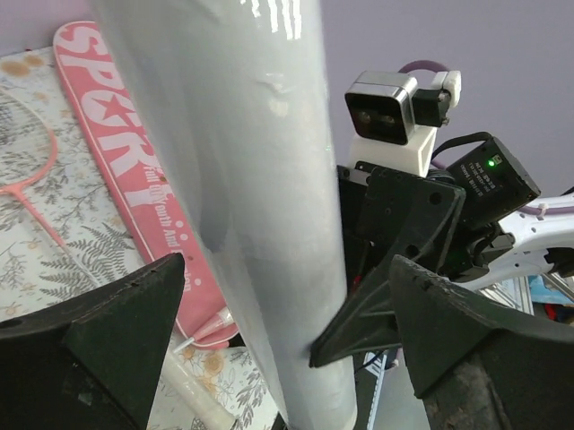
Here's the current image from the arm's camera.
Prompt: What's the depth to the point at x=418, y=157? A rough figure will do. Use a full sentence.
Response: From the lens, the point at x=418, y=157 is about 23 cm away.

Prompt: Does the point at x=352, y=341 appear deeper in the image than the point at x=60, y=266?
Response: No

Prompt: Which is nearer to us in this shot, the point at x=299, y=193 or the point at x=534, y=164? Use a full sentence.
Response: In the depth comparison of the point at x=299, y=193 and the point at x=534, y=164, the closer one is the point at x=299, y=193.

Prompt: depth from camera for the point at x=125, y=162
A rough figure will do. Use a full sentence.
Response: From the viewpoint of this photo, the point at x=125, y=162 is 57 cm away.

